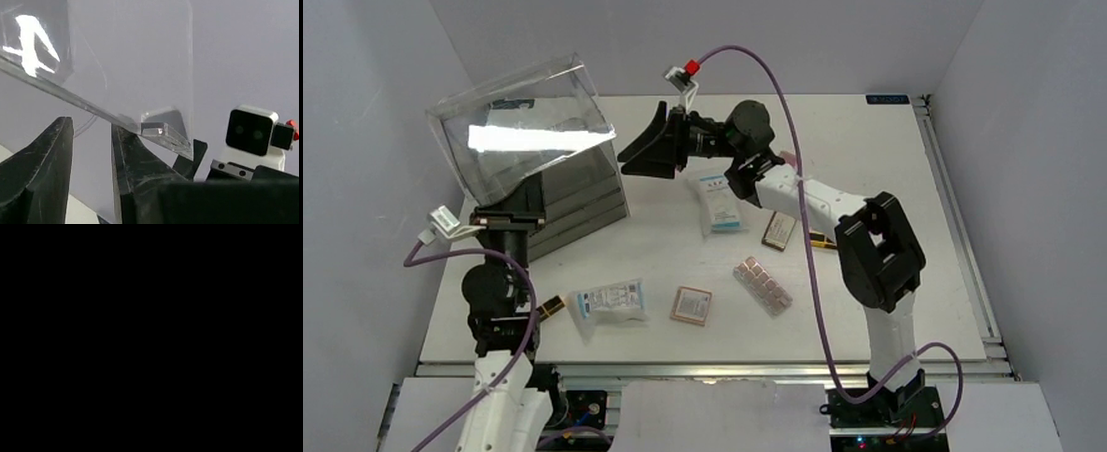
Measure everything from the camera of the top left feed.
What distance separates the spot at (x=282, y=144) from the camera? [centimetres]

37.0

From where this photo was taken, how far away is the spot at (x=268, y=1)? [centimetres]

73.9

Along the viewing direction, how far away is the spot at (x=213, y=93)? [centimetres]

85.7

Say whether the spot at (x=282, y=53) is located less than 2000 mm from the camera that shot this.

yes

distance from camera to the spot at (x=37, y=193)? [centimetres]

8.8

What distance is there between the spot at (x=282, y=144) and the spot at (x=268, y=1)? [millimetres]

459

